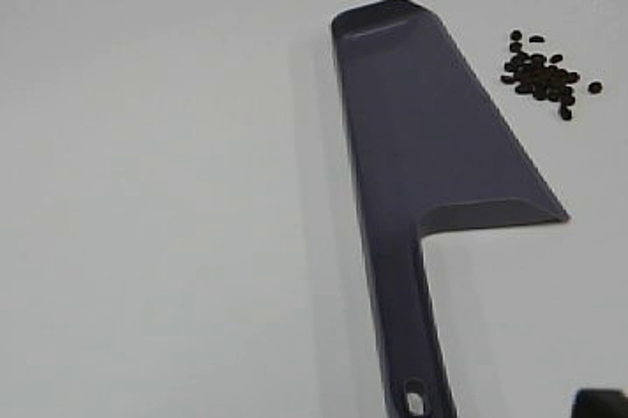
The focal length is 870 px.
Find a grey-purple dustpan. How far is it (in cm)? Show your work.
Pixel: (422, 180)
Endpoints: (362, 235), (561, 206)
Size in the image = sqrt((561 - 362)^2 + (235 - 206)^2) = 201 px
Real size: about 11.3 cm
Distance = focal length * real size / size in the image = 870 * 11.3 / 201 = 48.9 cm
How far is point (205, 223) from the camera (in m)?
0.495
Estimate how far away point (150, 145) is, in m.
0.542
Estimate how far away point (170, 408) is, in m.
0.415
